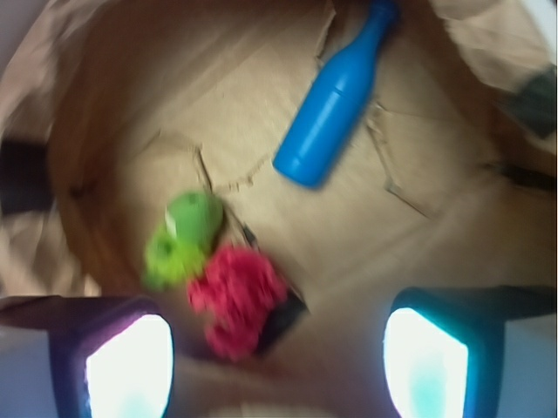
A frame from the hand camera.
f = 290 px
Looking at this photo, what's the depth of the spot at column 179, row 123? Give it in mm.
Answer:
196 millimeters
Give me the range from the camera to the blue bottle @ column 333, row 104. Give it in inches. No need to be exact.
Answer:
6 inches
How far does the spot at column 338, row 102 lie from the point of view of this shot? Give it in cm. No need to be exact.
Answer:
16 centimeters
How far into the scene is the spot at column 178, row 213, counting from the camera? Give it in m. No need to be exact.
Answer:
0.17 meters
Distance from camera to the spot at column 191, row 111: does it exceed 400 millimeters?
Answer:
no
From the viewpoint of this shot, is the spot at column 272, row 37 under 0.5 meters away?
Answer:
yes
